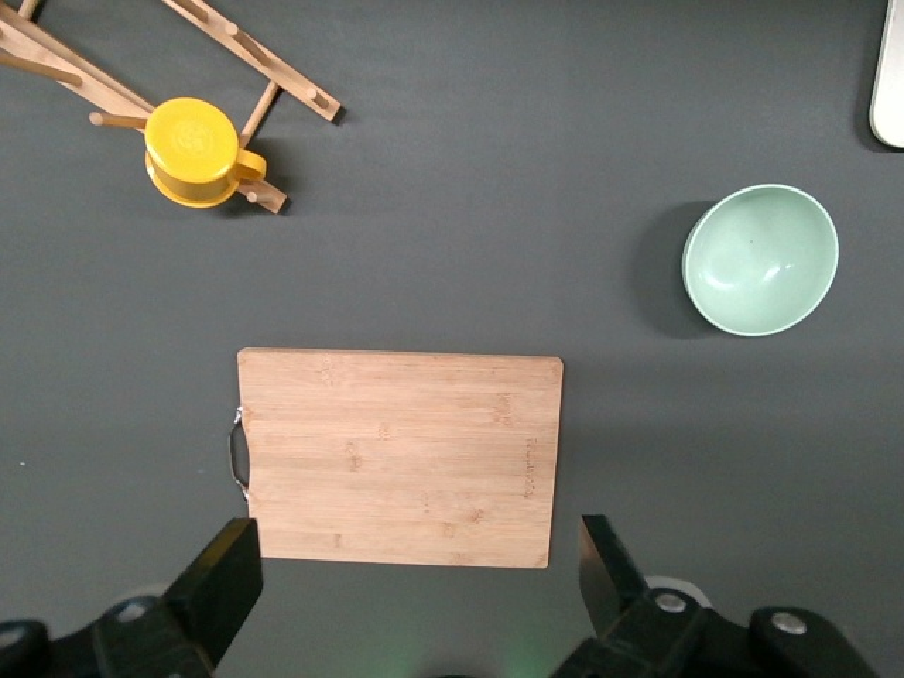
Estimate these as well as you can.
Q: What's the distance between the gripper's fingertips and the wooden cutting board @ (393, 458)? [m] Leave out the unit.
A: 0.422
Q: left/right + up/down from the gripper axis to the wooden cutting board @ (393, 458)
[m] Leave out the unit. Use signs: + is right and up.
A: -0.057, -0.093
